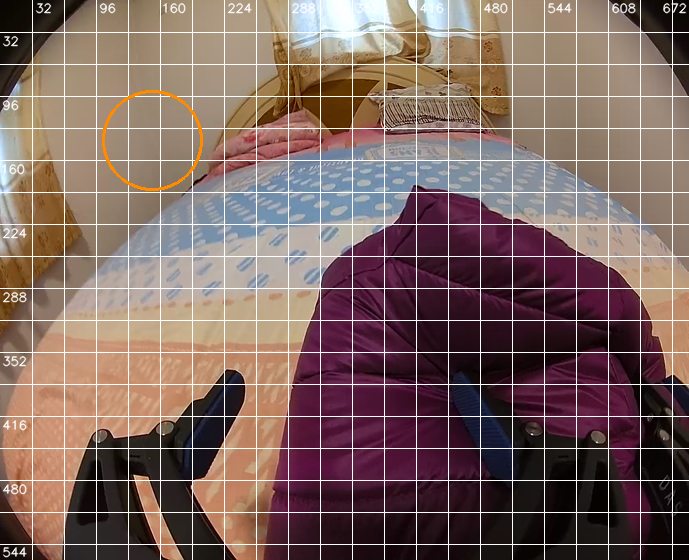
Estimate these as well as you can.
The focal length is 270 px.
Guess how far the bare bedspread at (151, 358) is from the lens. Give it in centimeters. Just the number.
22.7
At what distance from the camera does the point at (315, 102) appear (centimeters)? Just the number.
126.6
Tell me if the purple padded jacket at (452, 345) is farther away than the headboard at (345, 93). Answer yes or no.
No.
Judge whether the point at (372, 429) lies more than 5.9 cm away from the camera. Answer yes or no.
Yes.
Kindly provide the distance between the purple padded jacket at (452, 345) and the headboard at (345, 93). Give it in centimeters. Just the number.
163.2
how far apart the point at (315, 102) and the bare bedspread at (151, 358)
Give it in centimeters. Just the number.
159.4
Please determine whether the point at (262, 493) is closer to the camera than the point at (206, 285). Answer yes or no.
Yes.
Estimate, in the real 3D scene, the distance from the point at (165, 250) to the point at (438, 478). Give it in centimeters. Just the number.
58.4
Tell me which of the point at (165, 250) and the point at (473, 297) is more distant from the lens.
point at (165, 250)
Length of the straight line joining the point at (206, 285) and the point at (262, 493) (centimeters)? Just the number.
26.7
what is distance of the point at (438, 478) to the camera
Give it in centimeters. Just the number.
6.9
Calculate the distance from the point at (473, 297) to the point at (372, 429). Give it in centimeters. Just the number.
6.2
